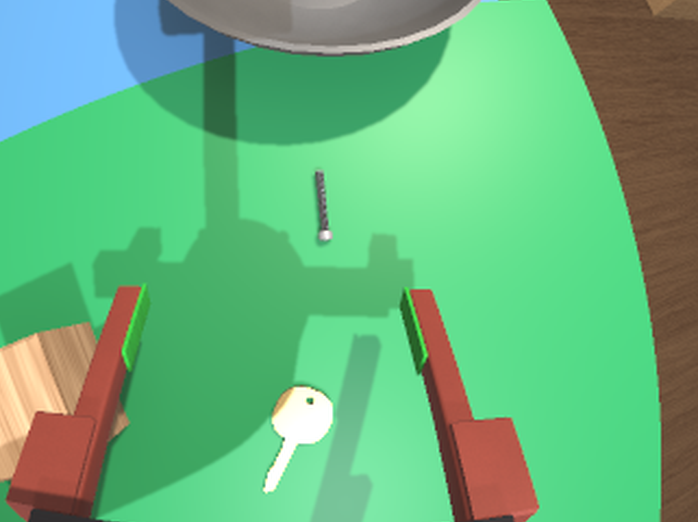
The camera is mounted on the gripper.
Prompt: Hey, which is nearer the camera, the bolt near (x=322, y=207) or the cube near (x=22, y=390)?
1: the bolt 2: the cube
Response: 2

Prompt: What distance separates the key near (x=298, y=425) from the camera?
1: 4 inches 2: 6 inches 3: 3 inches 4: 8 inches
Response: 4

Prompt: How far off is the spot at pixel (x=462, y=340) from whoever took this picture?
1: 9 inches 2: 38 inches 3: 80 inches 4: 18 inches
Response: 1

